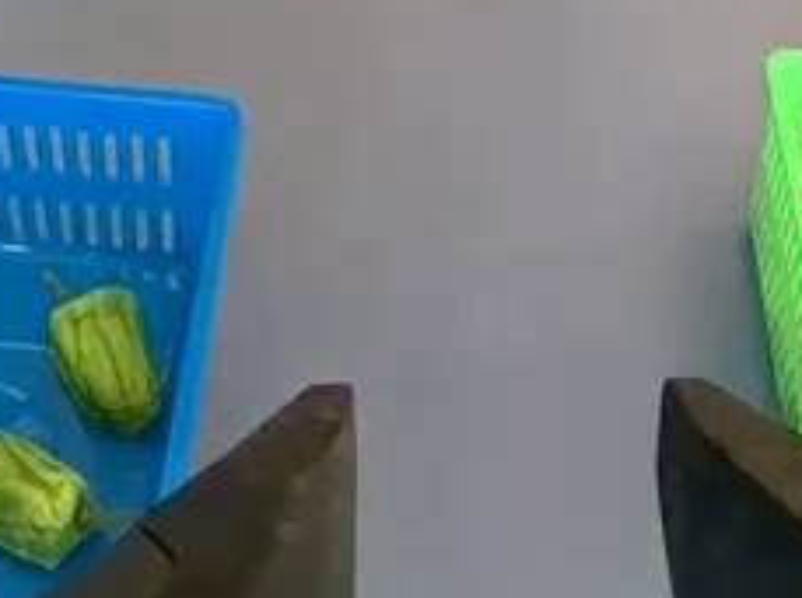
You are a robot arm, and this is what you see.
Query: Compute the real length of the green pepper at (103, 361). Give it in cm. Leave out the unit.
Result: 3.6
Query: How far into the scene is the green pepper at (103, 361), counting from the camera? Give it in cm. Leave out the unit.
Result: 27.9
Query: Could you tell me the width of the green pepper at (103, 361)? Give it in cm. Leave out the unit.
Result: 2.1
